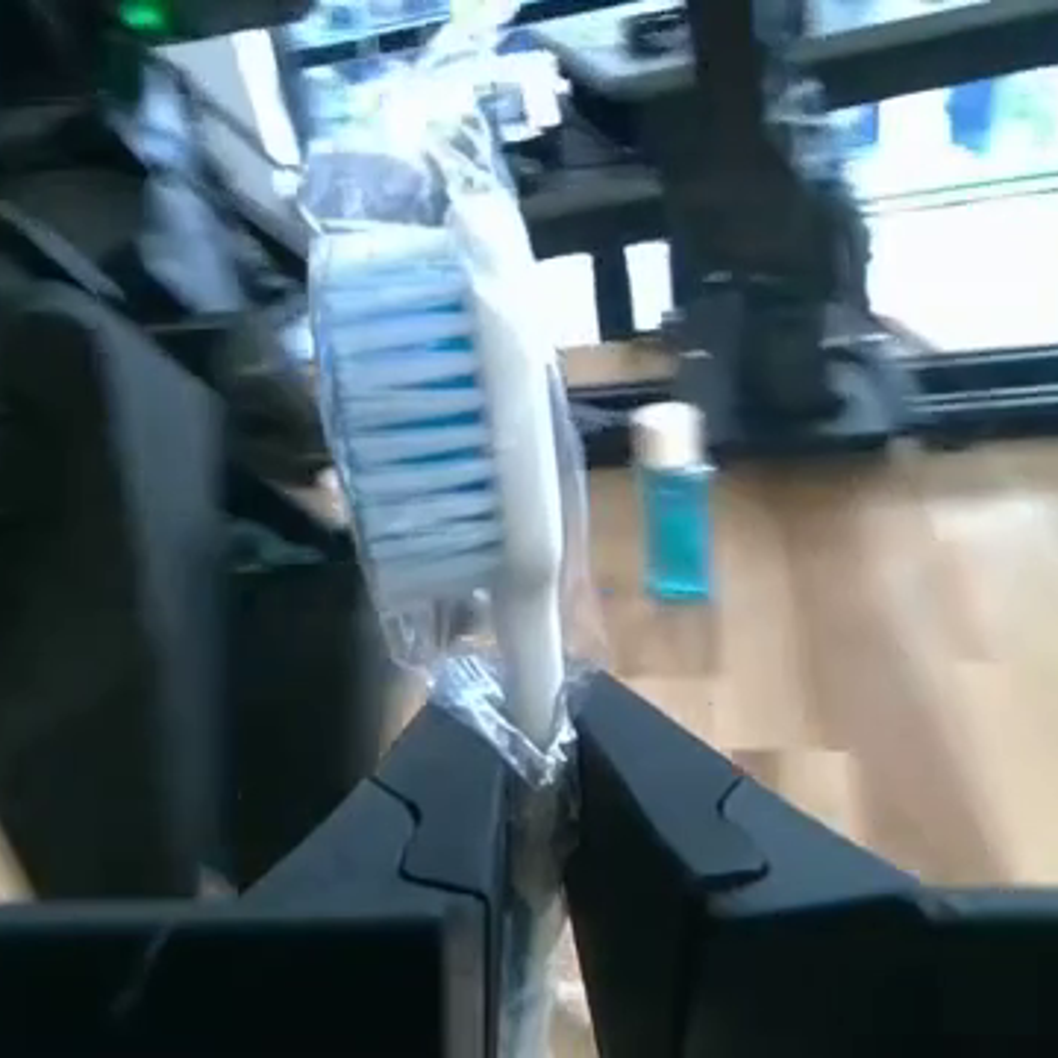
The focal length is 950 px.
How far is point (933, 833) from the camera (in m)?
0.308
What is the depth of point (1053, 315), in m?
0.565
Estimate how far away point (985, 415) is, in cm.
49.1
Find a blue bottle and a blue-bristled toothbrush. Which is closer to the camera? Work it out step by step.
Blue bottle: pixel (671, 454), depth ≈ 40.2 cm
Blue-bristled toothbrush: pixel (436, 362), depth ≈ 8.3 cm
Compare the depths: 8.3 < 40.2
Closer to the camera: blue-bristled toothbrush
